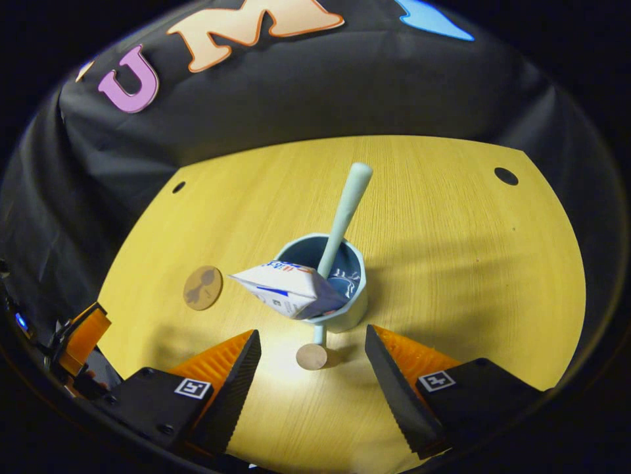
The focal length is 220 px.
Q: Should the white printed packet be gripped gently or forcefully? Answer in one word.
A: Gently
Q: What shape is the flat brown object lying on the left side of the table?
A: Round, like a disc
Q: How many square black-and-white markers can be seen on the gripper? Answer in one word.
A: Two
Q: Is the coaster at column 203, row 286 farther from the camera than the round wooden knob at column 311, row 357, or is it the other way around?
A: Between the round wooden knob at column 311, row 357 and the coaster at column 203, row 286, the one that lies farther from the camera is the coaster.
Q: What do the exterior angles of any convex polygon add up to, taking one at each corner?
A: 360 degrees
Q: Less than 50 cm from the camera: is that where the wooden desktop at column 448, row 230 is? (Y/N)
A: Y
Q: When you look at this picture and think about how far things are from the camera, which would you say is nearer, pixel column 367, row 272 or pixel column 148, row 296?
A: Between pixel column 367, row 272 and pixel column 148, row 296, the one more in the foreground is pixel column 367, row 272.
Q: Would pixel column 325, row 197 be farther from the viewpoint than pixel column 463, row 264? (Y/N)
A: Y
